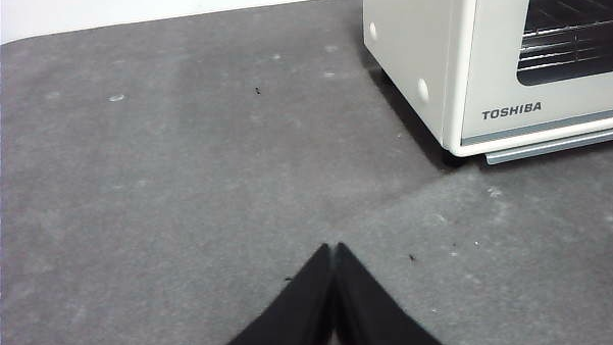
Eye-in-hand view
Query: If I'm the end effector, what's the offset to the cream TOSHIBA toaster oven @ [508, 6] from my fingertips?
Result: right by 0.095 m, up by 0.052 m and forward by 0.161 m
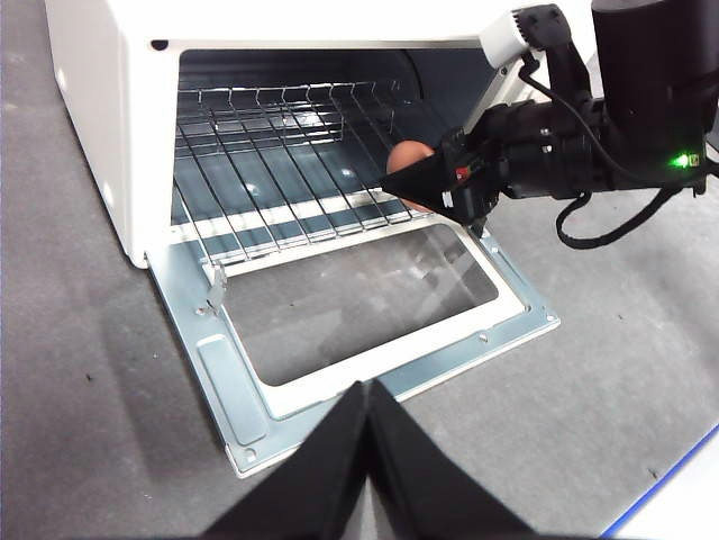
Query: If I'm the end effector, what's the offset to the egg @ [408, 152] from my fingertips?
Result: right by 0.032 m, up by 0.015 m and forward by 0.322 m
